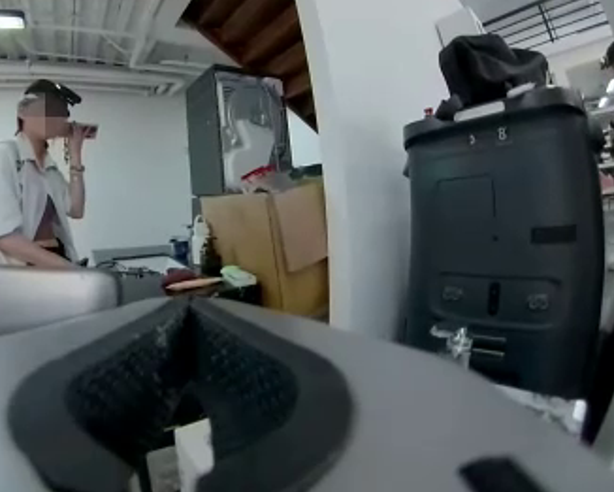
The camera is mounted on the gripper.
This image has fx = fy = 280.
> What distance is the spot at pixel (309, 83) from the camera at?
Depth: 2.31 m.
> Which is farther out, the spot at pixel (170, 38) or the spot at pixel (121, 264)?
It would be the spot at pixel (170, 38).
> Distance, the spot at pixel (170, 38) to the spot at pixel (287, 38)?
Roughly 1.06 m in a straight line.
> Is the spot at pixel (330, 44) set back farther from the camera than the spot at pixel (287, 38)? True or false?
False.
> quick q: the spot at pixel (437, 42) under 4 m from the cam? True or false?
True.
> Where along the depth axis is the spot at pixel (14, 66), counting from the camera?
1.40 m from the camera.
